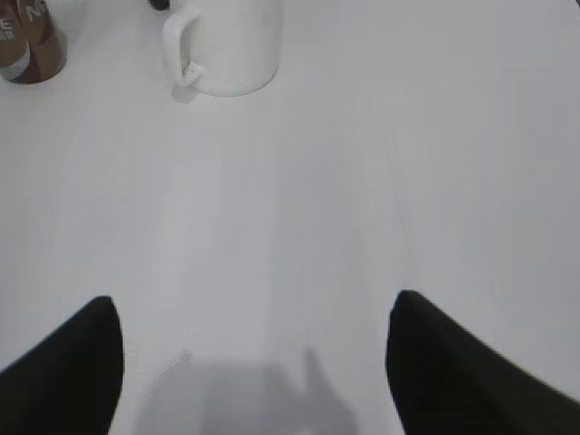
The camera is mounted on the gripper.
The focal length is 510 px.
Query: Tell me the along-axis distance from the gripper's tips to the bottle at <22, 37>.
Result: Looks like 32.6 centimetres.
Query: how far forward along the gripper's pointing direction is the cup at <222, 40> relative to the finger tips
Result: That'd be 30.2 centimetres.
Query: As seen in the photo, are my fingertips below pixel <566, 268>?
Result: Yep.
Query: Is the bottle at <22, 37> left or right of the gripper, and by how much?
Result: Estimate: 17.5 centimetres to the left.
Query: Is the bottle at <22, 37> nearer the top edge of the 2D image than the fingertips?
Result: Yep.
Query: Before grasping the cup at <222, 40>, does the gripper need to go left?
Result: Yep.
